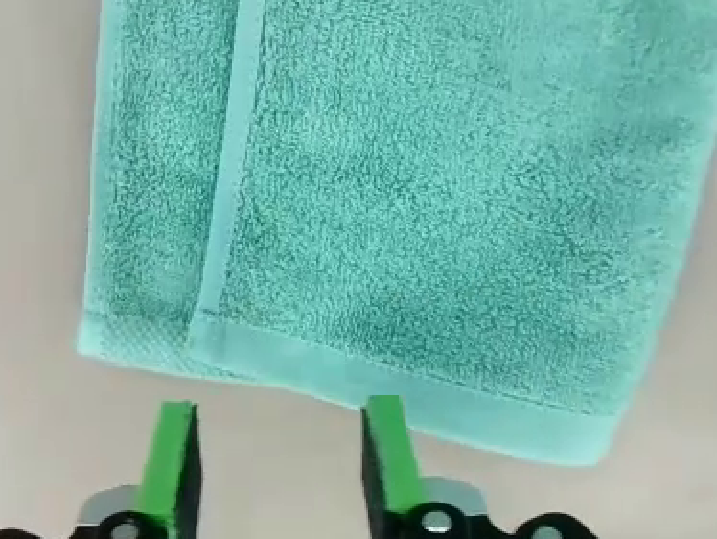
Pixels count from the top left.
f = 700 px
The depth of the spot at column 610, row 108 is 21 centimeters.
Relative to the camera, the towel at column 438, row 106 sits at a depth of 20 centimeters.
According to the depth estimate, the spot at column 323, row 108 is 20 centimeters from the camera.
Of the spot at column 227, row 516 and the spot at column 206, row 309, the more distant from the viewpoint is the spot at column 227, row 516.
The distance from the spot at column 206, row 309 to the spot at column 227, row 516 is 9 centimeters.
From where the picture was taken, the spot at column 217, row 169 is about 21 centimeters away.
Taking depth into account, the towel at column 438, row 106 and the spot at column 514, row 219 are 4 centimeters apart.
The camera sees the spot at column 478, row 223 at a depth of 22 centimeters.
